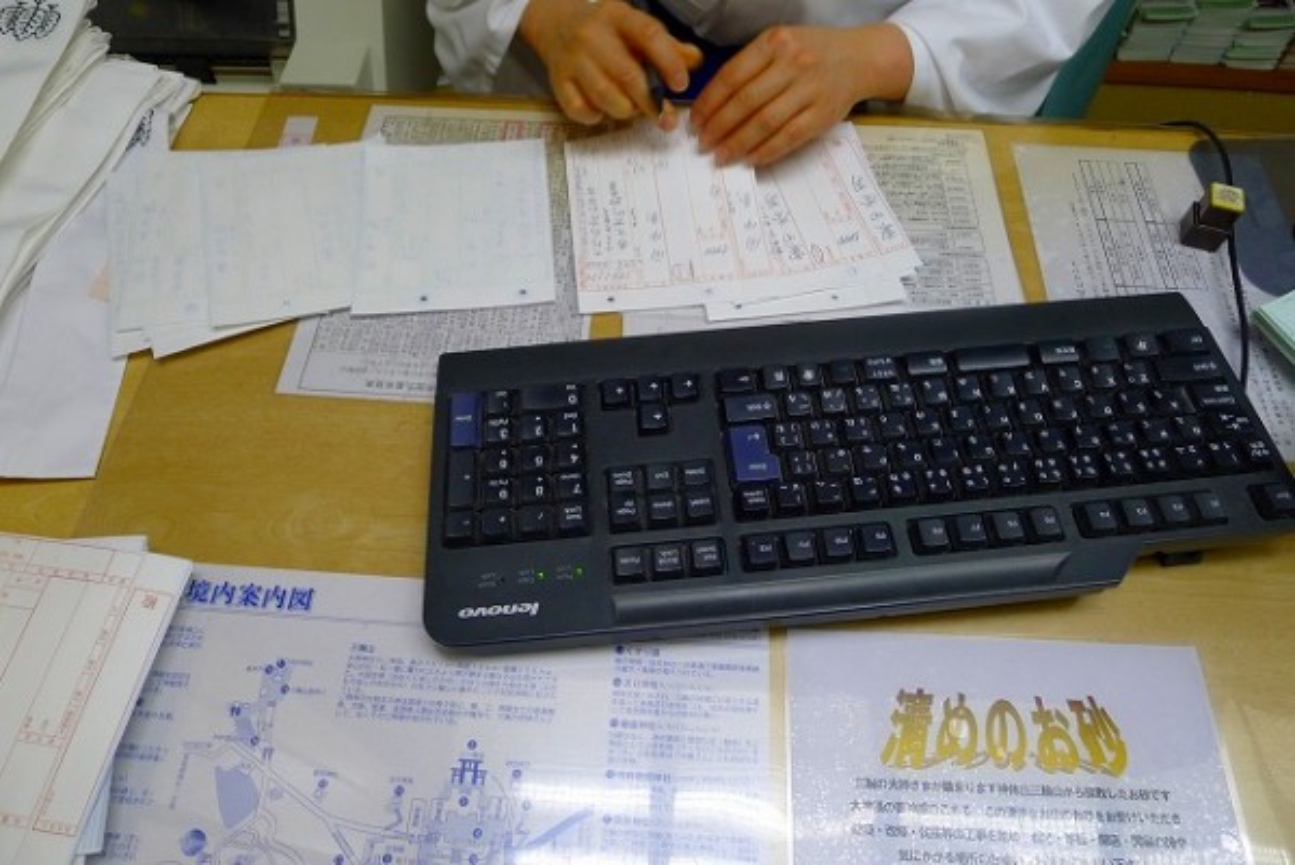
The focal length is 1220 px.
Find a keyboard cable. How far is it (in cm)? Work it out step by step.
Position in the image: (1231, 249)
Opposite edges: (1205, 124), (1246, 388)
Size in pixels = √((1246 − 1205)² + (388 − 124)²) = 267 px
True size ≈ 15.0 cm
Distance from the camera = focal length × true size / size in pixels = 1220 × 15.0 / 267 = 68.5 cm
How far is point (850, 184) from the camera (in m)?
0.739
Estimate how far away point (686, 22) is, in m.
0.961
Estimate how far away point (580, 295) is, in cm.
69.4
